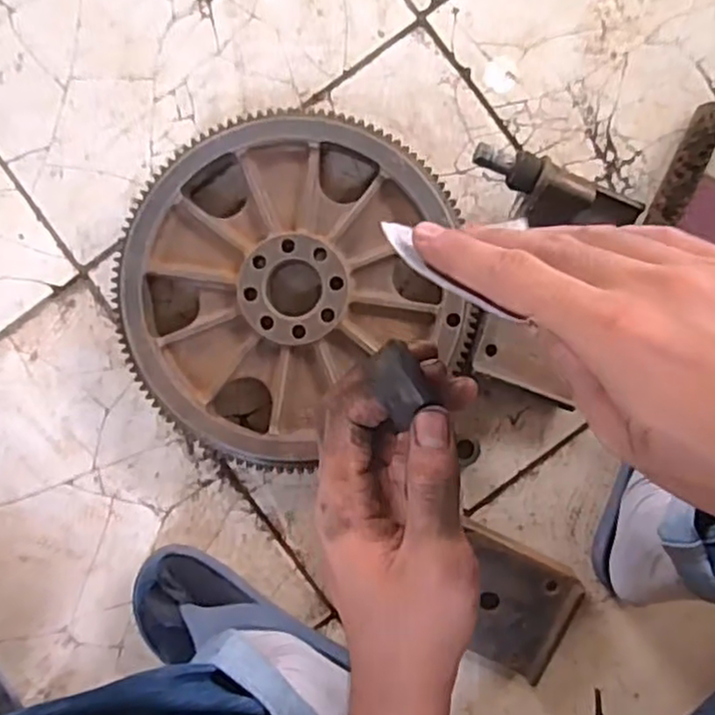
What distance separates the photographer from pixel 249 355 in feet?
2.085

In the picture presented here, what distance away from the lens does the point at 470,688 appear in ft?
2.122

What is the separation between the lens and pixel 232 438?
62.2cm

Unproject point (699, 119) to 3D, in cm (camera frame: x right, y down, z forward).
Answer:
(31.5, -21.8, 63.0)

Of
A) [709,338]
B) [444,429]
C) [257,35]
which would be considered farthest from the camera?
[257,35]

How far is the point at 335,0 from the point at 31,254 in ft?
1.234

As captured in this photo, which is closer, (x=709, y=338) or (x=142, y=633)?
(x=709, y=338)

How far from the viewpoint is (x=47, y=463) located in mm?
685

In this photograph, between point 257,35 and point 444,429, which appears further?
point 257,35

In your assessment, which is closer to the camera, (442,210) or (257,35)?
(442,210)

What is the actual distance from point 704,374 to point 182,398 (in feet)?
1.644

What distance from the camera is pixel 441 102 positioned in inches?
26.36

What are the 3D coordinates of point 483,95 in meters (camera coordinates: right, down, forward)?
(0.121, -0.249, 0.668)

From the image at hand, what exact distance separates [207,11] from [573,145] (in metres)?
0.371

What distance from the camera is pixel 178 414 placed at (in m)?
0.626

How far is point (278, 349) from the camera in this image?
630 mm

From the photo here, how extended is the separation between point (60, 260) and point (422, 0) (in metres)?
0.424

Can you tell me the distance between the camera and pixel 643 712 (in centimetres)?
62.9

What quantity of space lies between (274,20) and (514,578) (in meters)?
0.572

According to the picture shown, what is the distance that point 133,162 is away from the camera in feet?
2.259

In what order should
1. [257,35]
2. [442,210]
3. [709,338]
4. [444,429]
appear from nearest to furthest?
[709,338]
[444,429]
[442,210]
[257,35]

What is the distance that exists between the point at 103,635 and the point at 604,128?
0.680 metres

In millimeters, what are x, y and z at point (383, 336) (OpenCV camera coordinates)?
(24, -18, 630)
